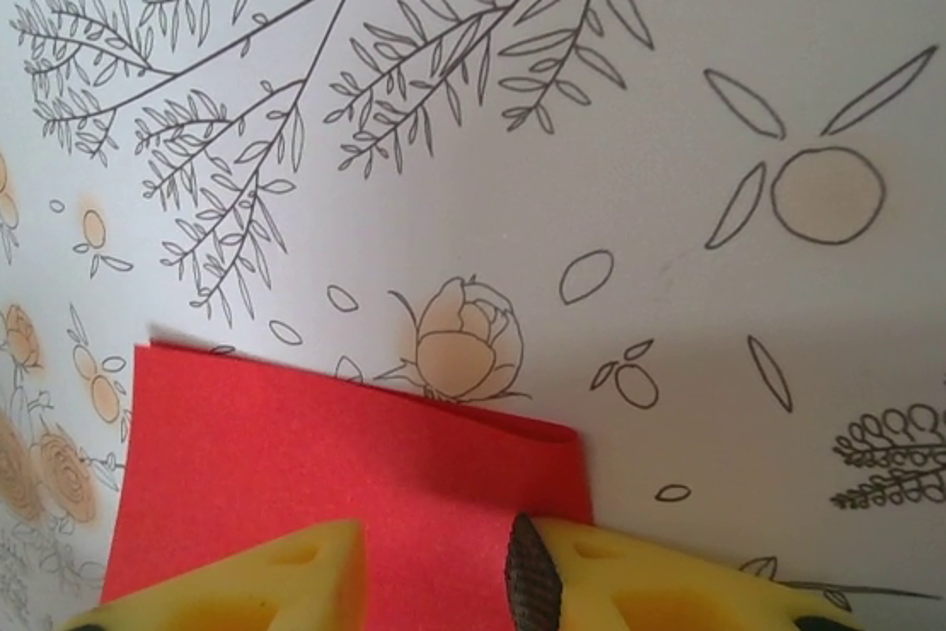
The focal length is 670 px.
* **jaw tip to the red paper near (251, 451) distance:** 46 mm
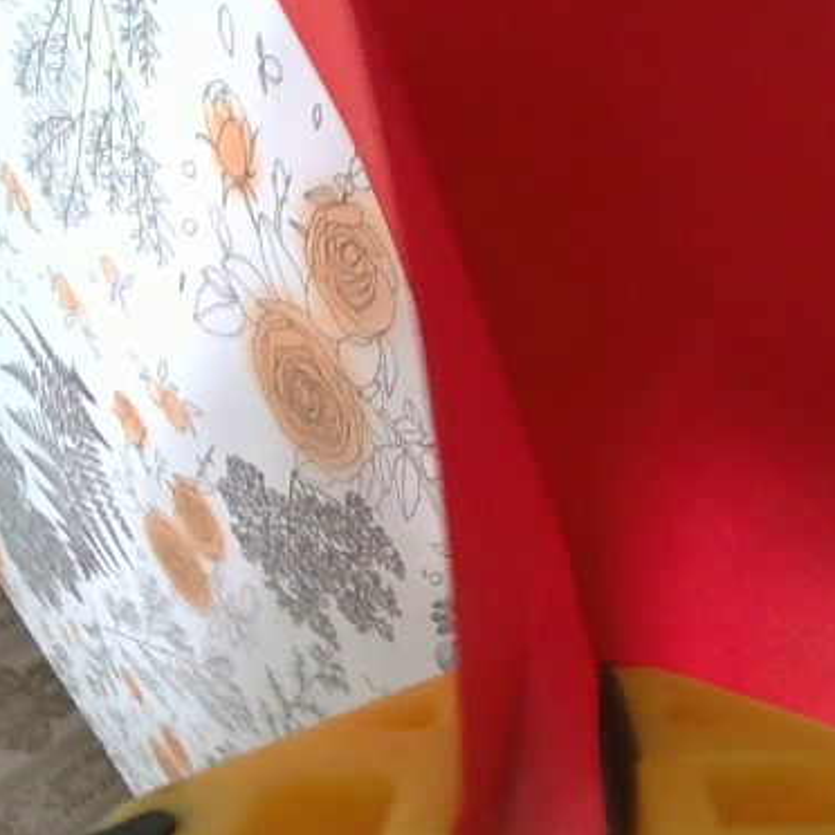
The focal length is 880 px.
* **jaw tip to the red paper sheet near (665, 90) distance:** 69 mm
